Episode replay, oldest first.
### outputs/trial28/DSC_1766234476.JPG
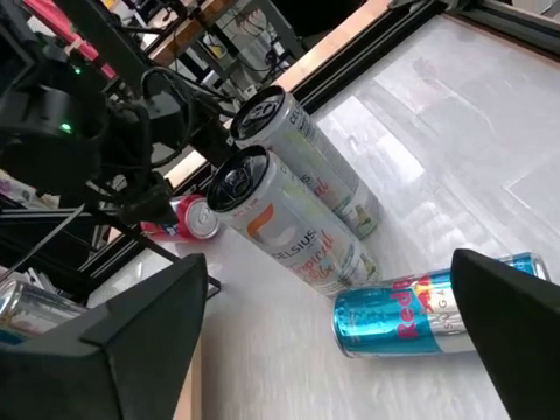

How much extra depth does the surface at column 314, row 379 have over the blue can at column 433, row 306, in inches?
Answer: The surface at column 314, row 379 sits deeper in the scene than the blue can at column 433, row 306, by 3.4 inches.
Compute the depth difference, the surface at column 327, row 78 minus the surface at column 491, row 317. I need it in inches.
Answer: The additional distance from the camera to the surface at column 327, row 78, beyond the surface at column 491, row 317, is 19.2 inches.
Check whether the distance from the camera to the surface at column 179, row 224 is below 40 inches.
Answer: yes
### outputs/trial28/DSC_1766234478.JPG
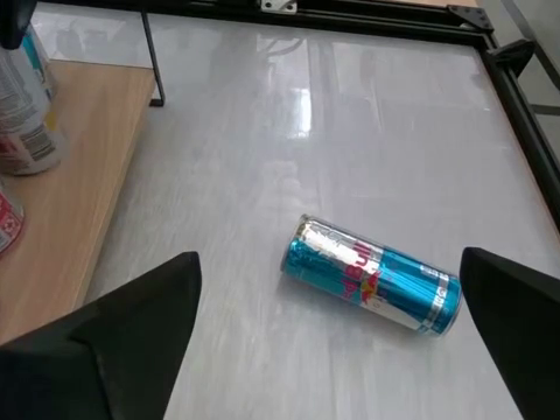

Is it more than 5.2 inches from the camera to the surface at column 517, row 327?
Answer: no
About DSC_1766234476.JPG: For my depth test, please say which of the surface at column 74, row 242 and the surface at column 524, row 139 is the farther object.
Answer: Of the surface at column 74, row 242 and the surface at column 524, row 139, the more distant from the viewpoint is the surface at column 74, row 242.
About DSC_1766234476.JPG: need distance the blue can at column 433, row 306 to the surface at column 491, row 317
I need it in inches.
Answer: Going straight from the blue can at column 433, row 306 to the surface at column 491, row 317 covers 5.8 inches.
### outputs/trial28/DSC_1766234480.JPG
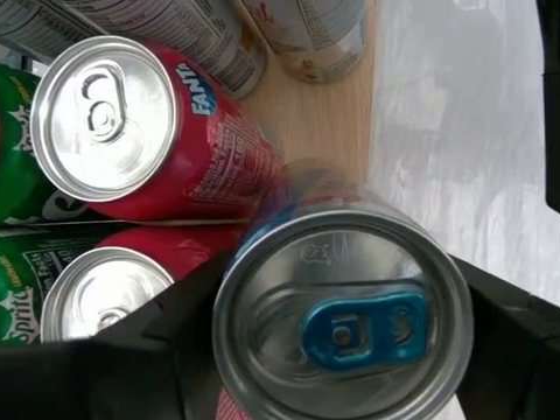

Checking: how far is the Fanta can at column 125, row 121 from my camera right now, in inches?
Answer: The range from the camera to the Fanta can at column 125, row 121 is 4.9 inches.
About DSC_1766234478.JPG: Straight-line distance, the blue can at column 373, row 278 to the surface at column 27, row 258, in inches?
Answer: The actual distance between the blue can at column 373, row 278 and the surface at column 27, row 258 is close to 9.8 inches.
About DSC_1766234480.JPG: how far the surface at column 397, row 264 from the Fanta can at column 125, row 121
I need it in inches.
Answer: Measured in 3D, the distance from the surface at column 397, row 264 to the Fanta can at column 125, row 121 is 3.8 inches.
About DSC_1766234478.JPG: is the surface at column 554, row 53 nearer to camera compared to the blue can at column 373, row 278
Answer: no
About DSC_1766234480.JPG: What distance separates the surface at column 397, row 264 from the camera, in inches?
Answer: The camera is separated from the surface at column 397, row 264 by 2.9 inches.
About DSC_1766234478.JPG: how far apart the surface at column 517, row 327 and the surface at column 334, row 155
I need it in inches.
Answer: The surface at column 517, row 327 and the surface at column 334, row 155 are 13.6 inches apart.
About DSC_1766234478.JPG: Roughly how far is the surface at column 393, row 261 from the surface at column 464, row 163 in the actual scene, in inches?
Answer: A string stretched from the surface at column 393, row 261 to the surface at column 464, row 163 would measure 8.1 inches.
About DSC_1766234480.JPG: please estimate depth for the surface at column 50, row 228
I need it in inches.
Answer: The distance between the camera and the surface at column 50, row 228 comes out to 6.4 inches.
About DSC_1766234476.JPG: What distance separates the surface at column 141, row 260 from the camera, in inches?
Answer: Relative to the camera, the surface at column 141, row 260 sits at a depth of 24.7 inches.
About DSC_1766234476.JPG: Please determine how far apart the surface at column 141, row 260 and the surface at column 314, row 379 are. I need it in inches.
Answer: The vector from the surface at column 141, row 260 to the surface at column 314, row 379 has a length of 16.1 inches.
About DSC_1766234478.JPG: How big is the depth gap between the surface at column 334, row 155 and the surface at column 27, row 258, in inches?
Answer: The front-to-back separation from the surface at column 27, row 258 back to the surface at column 334, row 155 is 5.9 inches.
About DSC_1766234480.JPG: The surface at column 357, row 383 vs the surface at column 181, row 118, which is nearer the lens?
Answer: Comparing the surface at column 357, row 383 with the surface at column 181, row 118, the nearer to the camera is the surface at column 357, row 383.
